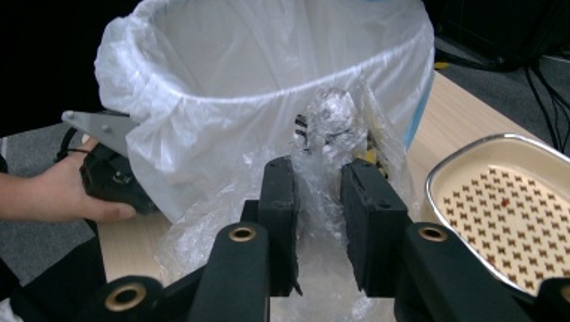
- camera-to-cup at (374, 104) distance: Not found.
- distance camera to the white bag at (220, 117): 17.8cm.
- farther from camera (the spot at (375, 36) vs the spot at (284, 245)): The spot at (375, 36).
